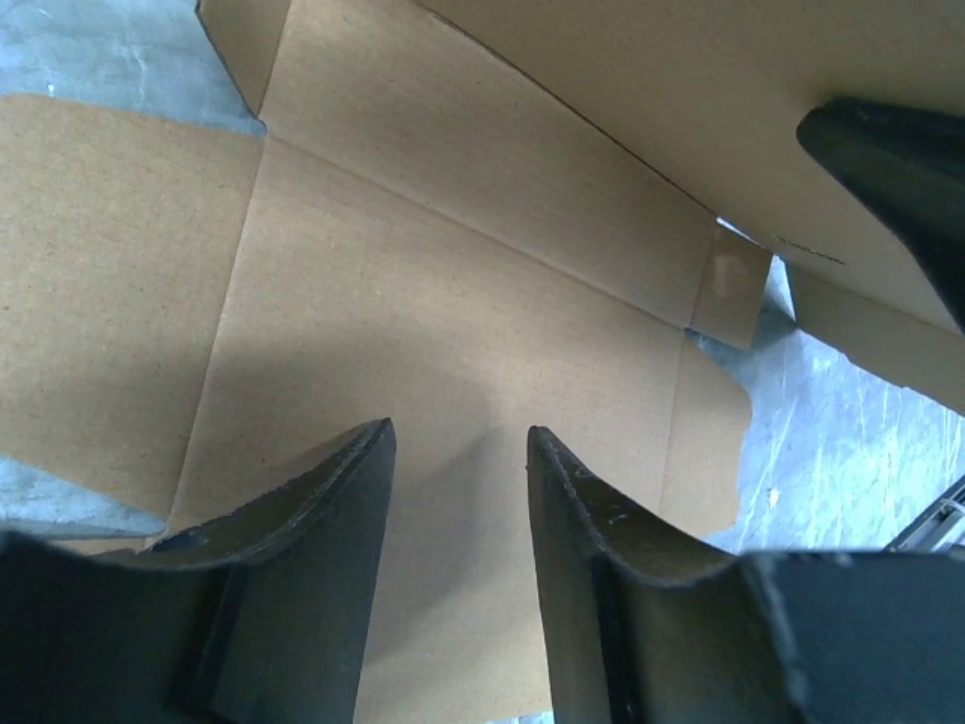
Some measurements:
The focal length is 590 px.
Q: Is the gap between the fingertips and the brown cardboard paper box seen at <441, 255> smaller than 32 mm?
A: No
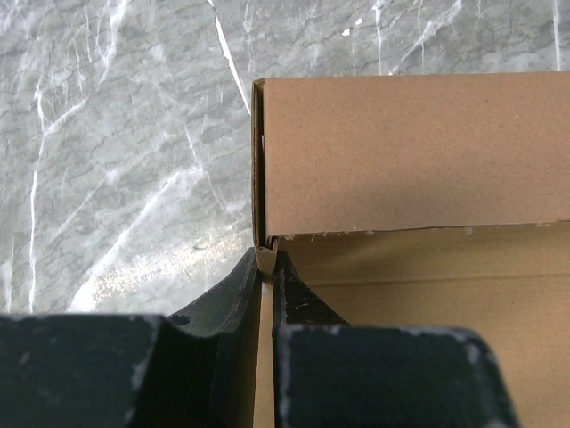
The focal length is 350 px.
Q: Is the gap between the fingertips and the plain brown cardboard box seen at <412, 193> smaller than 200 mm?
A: Yes
